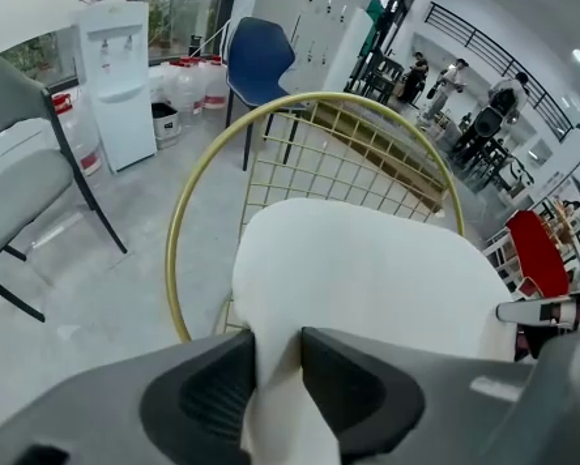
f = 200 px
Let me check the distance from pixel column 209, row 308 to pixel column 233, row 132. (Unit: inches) 25.7 inches
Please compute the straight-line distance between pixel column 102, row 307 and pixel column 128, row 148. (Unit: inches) 32.3 inches
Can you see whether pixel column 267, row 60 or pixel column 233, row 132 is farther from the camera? pixel column 267, row 60
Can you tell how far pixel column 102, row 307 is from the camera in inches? 20.4 inches
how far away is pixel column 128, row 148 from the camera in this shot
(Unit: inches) 32.4 inches
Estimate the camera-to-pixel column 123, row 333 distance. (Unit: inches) 19.9 inches
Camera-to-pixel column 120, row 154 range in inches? 31.7 inches
